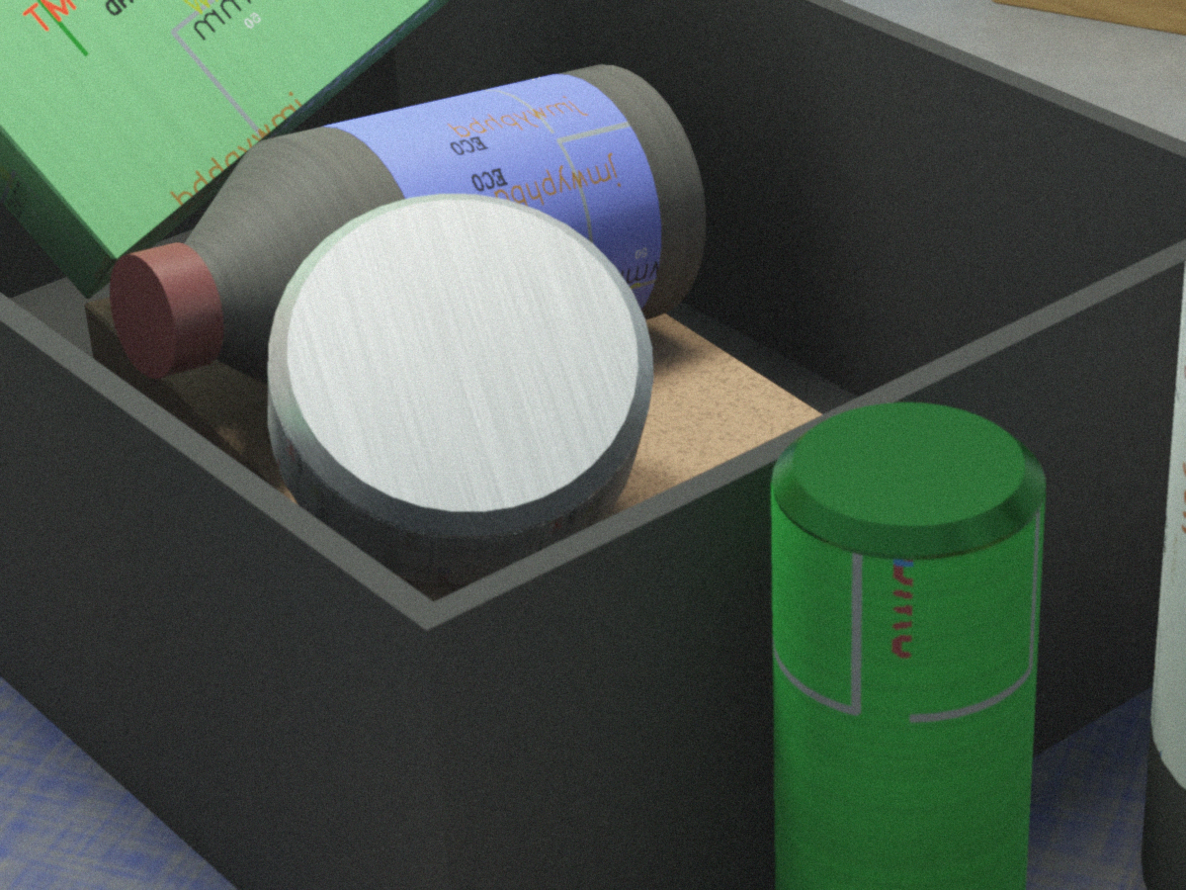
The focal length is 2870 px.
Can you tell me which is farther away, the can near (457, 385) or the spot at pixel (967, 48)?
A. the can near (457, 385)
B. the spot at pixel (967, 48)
B
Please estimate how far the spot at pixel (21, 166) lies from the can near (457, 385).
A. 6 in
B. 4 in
A
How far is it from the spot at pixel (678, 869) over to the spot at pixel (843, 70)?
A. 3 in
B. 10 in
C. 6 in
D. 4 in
B
